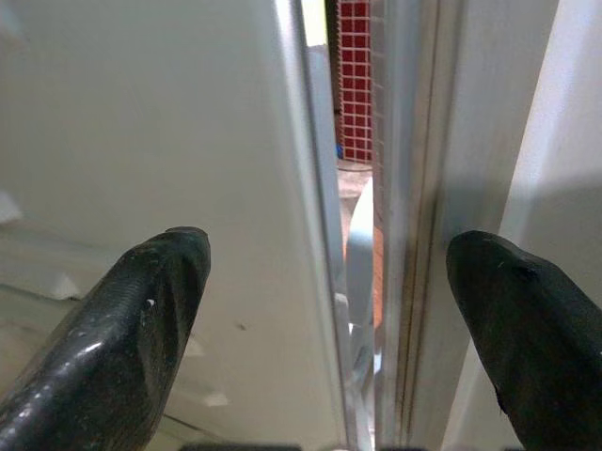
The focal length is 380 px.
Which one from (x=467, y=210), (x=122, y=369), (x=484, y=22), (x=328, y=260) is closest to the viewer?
(x=122, y=369)

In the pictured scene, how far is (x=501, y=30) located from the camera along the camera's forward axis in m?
0.083

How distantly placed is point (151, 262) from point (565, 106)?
0.339 feet

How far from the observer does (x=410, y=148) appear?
98mm

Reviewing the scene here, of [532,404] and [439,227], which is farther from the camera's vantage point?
[439,227]

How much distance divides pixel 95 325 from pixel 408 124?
0.080 metres

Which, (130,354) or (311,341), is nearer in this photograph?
(130,354)

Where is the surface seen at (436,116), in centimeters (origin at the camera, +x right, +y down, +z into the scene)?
(3.2, -2.6, 9.3)

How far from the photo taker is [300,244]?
0.206 m

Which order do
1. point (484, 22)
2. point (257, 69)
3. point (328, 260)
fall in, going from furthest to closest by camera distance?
point (328, 260) > point (257, 69) > point (484, 22)

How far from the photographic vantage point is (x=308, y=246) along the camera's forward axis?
0.672 ft

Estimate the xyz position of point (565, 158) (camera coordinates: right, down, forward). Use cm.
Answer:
(7.0, -1.8, 10.1)

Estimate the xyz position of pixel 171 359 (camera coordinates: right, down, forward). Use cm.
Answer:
(-2.6, 2.7, 7.7)

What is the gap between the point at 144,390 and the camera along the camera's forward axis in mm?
66

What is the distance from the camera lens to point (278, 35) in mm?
146

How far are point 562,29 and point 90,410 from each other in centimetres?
11.7

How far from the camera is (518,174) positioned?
0.344 ft

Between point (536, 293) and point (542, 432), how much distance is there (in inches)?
0.94

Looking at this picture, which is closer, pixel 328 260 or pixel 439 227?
pixel 439 227

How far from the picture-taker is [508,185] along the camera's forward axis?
106 millimetres

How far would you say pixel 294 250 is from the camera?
210 millimetres
